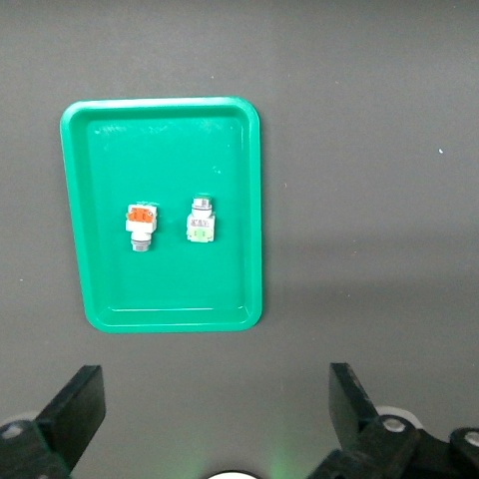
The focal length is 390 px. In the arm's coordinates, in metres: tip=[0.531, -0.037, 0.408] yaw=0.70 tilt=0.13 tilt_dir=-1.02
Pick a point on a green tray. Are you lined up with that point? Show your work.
Green tray: pixel (165, 152)
Going straight down, the gripper lands at: (240, 225)
Gap right in the picture ≈ -0.104 m
Gap up in the picture ≈ 0.106 m
Picture right, in the arm's axes = (cos(yaw), sin(yaw)) = (cos(0.70), sin(0.70)) = (0.765, 0.644)
Picture up, in the arm's axes = (-sin(yaw), cos(yaw)) = (-0.644, 0.765)
Move = gap right × picture right + gap up × picture up = -0.104 × (0.765, 0.644) + 0.106 × (-0.644, 0.765) = (-0.148, 0.014) m
New position = tip + move = (0.531, -0.037) + (-0.148, 0.014) = (0.383, -0.023) m
Distance to move = √((-0.148)² + 0.014²) = 0.149 m
Lined up (within 0.02 m)? 0.149 ≥ 0.02, so no
